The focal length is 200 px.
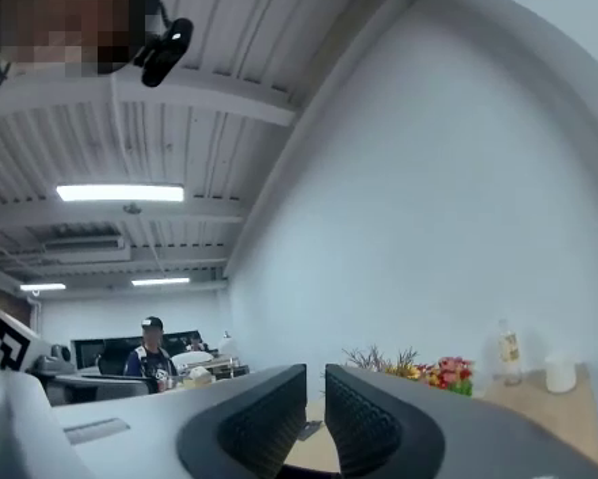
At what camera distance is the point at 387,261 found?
3.120 ft

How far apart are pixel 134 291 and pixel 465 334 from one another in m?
5.613

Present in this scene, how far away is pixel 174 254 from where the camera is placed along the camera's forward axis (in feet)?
12.969

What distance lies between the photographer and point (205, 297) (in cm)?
462.9

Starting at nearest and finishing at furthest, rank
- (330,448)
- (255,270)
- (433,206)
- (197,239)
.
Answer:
(330,448)
(433,206)
(255,270)
(197,239)

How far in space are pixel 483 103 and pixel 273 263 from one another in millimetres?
2089

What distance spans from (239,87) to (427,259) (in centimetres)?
181.6

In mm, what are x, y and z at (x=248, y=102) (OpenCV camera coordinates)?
(-405, -1080, 1480)

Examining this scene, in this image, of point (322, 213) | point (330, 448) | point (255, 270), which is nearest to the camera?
point (330, 448)

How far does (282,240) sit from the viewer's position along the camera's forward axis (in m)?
2.019

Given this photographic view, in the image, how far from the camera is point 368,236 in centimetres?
107.4

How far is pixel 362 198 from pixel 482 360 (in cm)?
96.2

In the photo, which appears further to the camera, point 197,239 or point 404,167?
point 197,239

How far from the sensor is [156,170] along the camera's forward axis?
7.259ft

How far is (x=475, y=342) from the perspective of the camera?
53.2cm

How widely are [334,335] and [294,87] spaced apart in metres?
2.108

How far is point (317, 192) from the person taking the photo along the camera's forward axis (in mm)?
1527

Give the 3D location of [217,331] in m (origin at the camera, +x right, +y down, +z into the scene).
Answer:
(-1.937, 2.096, 4.340)

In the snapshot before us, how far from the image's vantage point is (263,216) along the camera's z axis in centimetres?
251.1

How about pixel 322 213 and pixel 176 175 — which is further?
pixel 176 175

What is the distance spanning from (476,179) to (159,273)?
18.163 feet

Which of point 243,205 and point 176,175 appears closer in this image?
point 176,175

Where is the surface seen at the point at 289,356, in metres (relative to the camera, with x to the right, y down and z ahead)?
(-0.113, 1.153, 1.834)
